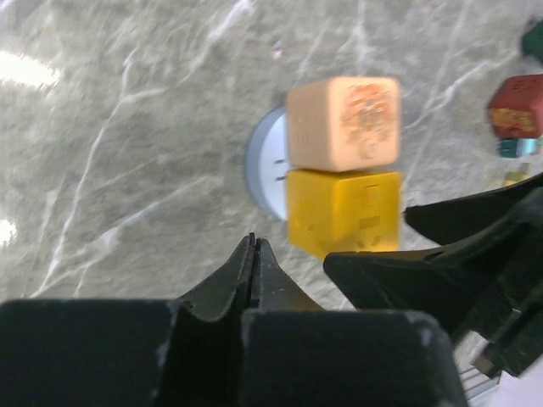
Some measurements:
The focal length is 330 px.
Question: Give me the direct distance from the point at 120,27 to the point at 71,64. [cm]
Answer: Approximately 3.7 centimetres.

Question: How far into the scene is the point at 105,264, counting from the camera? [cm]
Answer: Depth: 23.1 centimetres.

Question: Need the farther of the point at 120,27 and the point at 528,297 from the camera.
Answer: I think the point at 120,27.

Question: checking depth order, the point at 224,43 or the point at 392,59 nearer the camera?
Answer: The closer one is the point at 224,43.

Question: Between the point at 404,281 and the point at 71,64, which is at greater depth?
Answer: That's the point at 71,64.

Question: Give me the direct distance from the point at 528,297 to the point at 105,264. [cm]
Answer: Approximately 23.5 centimetres.

